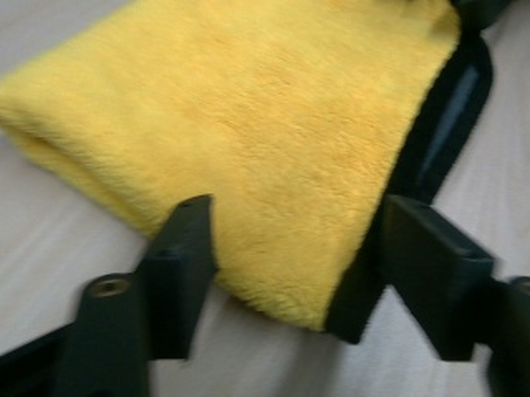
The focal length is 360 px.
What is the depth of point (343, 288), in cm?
10.4
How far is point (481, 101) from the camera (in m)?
0.18
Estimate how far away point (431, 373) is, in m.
0.12
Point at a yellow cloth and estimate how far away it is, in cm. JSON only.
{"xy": [242, 101], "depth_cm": 15.2}
